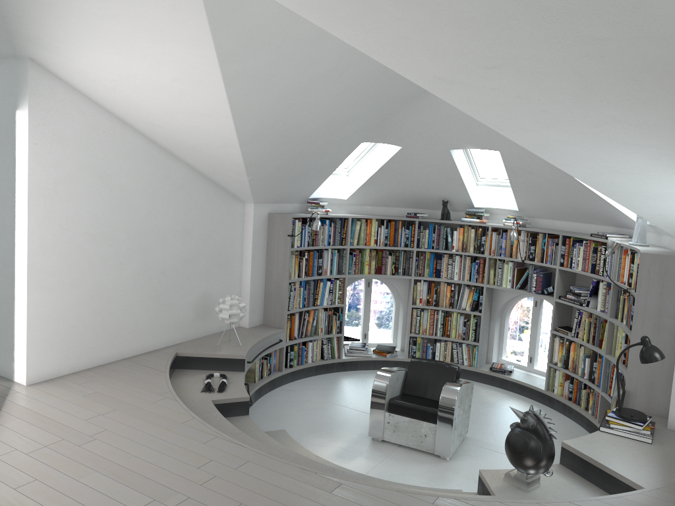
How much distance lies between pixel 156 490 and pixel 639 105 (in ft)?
11.0

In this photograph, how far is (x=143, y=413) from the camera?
14.3 feet

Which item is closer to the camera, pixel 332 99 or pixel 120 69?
pixel 120 69

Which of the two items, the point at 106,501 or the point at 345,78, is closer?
the point at 106,501

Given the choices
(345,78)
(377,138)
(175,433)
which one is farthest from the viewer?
(377,138)

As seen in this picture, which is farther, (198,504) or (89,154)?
(89,154)

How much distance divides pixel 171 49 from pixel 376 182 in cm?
395

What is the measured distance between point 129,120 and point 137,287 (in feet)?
5.18

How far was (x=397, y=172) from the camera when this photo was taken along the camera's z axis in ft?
23.6

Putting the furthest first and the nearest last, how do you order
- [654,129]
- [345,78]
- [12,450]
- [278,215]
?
1. [278,215]
2. [345,78]
3. [12,450]
4. [654,129]

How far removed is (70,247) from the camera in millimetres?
4956

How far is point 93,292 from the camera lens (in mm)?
5190

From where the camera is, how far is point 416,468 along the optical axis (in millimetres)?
5199

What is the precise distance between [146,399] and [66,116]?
239cm

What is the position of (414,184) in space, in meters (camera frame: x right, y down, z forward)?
(0.97, -0.65, 7.42)

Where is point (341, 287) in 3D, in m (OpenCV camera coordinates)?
(0.05, 0.67, 7.51)

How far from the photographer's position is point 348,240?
747 cm

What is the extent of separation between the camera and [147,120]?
5.10 meters

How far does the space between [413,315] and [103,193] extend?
429 cm

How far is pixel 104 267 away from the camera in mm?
5265

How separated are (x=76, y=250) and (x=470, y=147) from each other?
165 inches

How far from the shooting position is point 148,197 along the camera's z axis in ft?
18.4

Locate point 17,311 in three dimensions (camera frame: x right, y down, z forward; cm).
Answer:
(-260, 62, 475)
